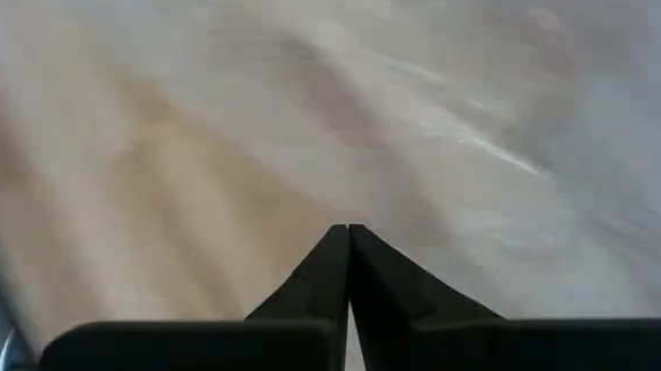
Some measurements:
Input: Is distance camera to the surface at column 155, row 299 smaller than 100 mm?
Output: No
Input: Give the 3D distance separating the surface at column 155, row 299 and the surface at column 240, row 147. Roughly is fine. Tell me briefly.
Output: Just about 94 mm.
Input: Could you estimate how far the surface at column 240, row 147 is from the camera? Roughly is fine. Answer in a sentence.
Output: I'd estimate 196 mm.
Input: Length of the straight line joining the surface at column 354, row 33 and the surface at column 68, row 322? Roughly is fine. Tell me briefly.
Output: ~226 mm
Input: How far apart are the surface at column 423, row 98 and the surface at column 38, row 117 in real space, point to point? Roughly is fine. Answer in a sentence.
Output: I get 236 mm.
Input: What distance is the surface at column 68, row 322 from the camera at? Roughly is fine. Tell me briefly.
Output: Looks like 208 mm.
